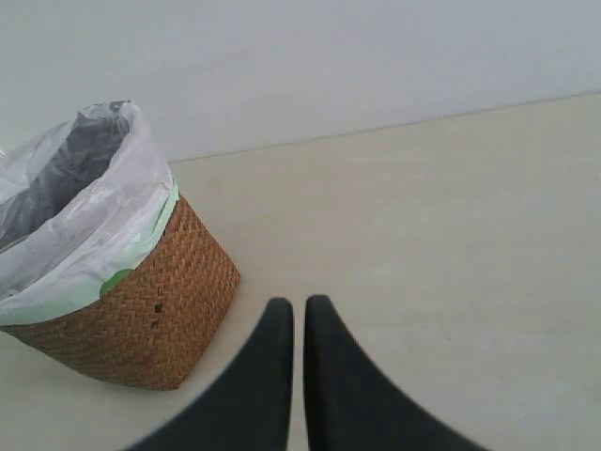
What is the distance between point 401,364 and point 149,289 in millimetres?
246

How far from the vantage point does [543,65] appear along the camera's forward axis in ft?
1.90

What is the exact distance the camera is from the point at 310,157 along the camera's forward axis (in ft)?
2.38

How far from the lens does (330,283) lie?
0.53 m

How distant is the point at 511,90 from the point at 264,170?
375 millimetres

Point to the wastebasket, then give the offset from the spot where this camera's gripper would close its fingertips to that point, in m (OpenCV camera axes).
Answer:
(151, 311), offset (-0.142, 0.070, 0.328)

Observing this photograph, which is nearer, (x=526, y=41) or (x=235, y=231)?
(x=526, y=41)

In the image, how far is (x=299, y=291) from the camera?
21.32 inches

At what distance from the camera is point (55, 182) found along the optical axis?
22.03 inches

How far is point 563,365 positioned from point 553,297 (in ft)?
0.21

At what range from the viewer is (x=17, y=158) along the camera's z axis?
540 millimetres

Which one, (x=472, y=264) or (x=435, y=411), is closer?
(x=435, y=411)

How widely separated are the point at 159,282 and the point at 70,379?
0.24 m

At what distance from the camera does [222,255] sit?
55.8 cm

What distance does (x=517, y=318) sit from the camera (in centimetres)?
41.9

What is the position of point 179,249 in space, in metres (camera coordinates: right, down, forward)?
(-0.121, 0.044, 0.470)

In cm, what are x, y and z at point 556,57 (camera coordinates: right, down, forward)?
(31.2, -18.0, 56.8)
